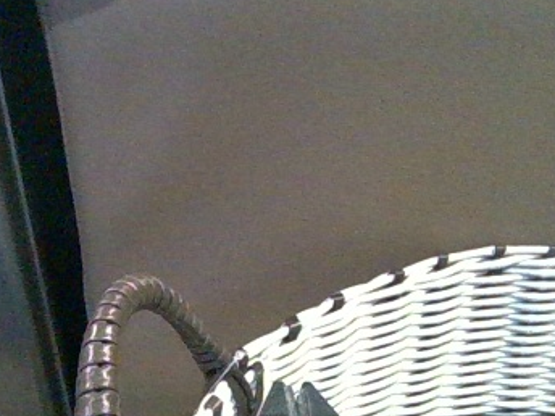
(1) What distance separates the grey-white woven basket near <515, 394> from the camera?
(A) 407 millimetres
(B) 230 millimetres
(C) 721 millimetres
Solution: A
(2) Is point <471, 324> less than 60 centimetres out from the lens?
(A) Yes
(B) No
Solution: A
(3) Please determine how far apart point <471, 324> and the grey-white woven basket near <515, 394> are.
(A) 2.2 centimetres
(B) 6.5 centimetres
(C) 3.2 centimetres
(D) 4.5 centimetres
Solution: B
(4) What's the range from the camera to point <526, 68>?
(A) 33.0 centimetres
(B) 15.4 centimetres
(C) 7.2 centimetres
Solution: A
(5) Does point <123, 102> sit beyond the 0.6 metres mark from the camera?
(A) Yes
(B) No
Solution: B
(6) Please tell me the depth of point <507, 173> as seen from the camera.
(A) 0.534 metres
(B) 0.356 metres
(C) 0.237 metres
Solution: B
